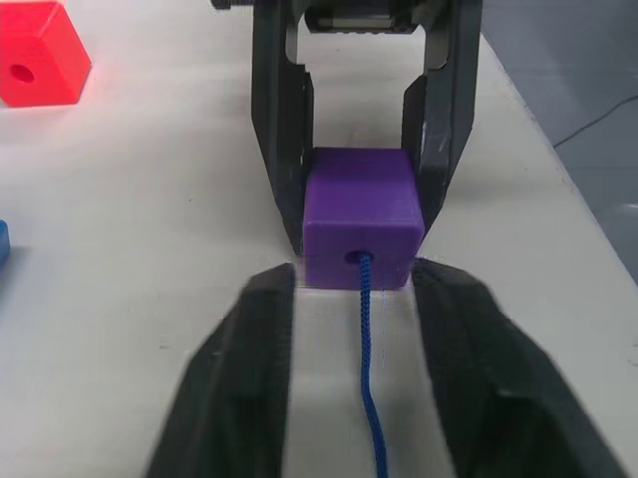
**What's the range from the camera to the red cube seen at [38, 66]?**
About 14.9 cm.

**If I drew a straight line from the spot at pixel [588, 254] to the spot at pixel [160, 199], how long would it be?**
About 14.1 cm.

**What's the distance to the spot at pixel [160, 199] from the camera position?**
About 13.4 cm.

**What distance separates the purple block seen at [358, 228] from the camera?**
About 9.5 cm.

